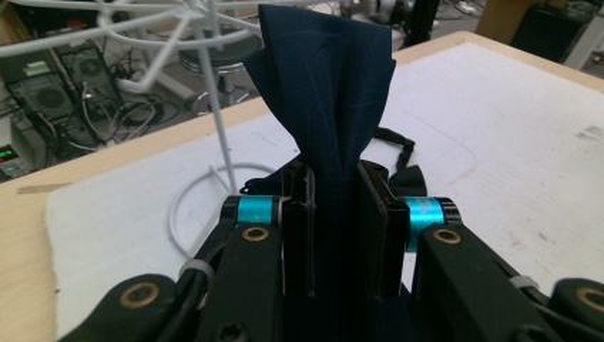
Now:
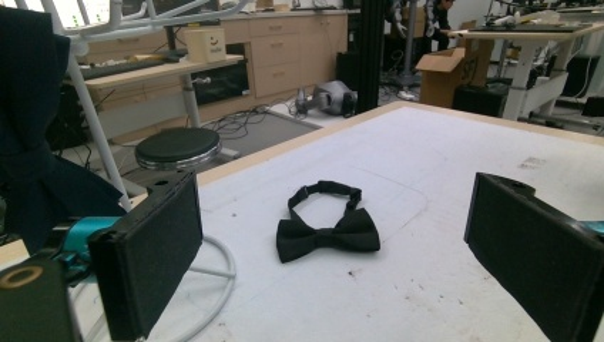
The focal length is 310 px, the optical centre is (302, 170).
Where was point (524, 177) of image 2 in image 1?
[579, 148]
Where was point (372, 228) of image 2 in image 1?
[422, 184]
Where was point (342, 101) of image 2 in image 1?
[392, 9]
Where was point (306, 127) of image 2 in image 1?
hidden
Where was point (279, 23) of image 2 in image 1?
out of view
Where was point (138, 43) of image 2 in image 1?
out of view
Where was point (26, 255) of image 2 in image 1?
[122, 164]
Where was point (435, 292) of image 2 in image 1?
hidden
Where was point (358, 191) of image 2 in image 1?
[412, 143]
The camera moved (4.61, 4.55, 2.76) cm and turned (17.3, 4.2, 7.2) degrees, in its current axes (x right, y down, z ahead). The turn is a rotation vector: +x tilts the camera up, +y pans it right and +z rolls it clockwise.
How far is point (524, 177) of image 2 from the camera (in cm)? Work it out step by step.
In image 1: (579, 148)
Lens distortion: small
With the camera's turn undone = (579, 148) rotated by (-17.3, -4.2, -7.2) degrees = (544, 209)
Disparity in y = 209 - 177 = 32 px
Pixels from centre = 209 - 170 = 39 px
Depth = (focal length * move down - pixels from centre * move ahead) / disparity = (310 * 4.55 - 39 * 2.76) / 32 = (1410.5 - 107.64) / 32 = 1302.86 / 32 = 40.7 cm
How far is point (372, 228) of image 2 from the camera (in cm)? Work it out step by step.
In image 1: (422, 184)
Lens distortion: small
With the camera's turn undone = (422, 184) rotated by (-17.3, -4.2, -7.2) degrees = (409, 266)
Disparity in y = 266 - 228 = 38 px
Pixels from centre = 266 - 170 = 96 px
Depth = (focal length * move down - pixels from centre * move ahead) / disparity = (310 * 4.55 - 96 * 2.76) / 38 = (1410.5 - 264.96) / 38 = 1145.54 / 38 = 30.1 cm
